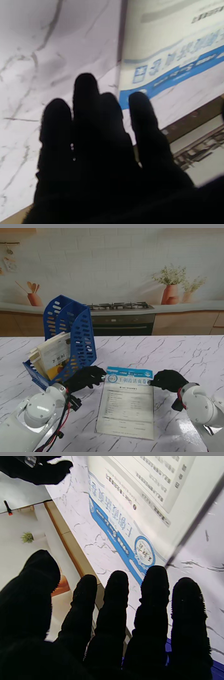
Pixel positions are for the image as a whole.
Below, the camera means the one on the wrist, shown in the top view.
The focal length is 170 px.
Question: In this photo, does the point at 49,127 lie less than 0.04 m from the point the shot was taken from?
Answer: nope

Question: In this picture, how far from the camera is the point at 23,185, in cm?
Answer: Estimated at 24.0 cm.

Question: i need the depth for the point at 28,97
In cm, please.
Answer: Approximately 12.5 cm.

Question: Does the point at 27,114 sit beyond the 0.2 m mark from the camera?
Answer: nope

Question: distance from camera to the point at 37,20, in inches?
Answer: The camera is 3.5 in from the point at 37,20.

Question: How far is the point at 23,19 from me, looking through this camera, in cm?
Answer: Looks like 8.6 cm.

